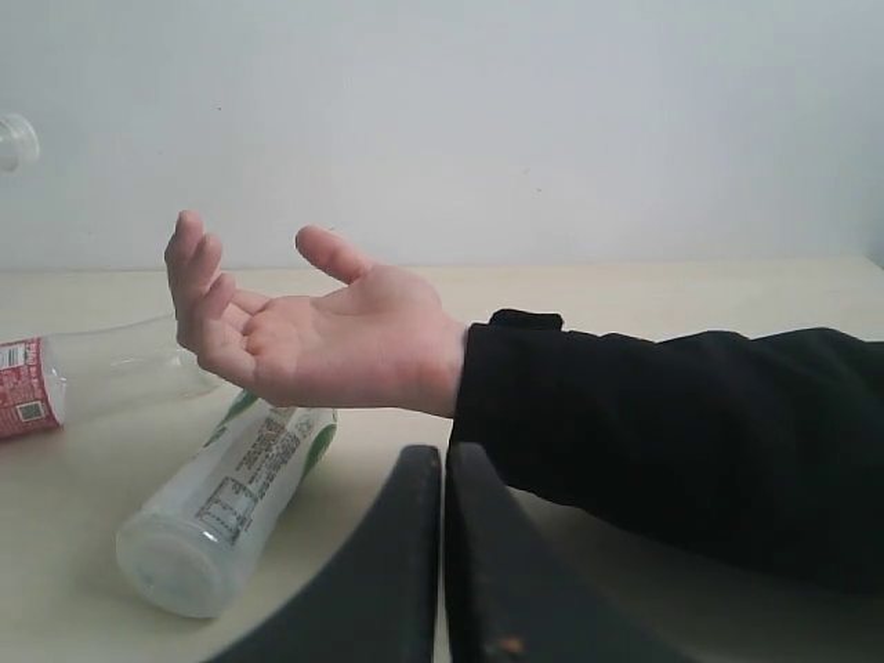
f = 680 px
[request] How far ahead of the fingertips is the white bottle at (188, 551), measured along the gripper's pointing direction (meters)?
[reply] 0.148 meters
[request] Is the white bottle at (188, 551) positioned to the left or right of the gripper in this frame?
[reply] left
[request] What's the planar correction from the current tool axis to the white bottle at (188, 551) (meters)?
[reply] 0.112 meters left, 0.136 meters down
